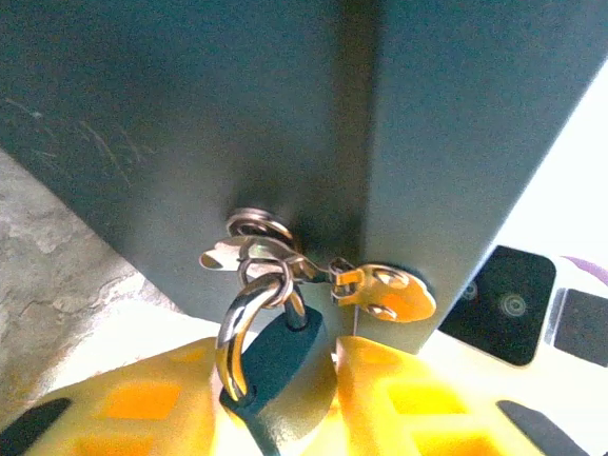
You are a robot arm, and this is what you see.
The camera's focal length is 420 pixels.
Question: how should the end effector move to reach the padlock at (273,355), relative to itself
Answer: 0.2 centimetres left / 1.2 centimetres up / 1.0 centimetres back

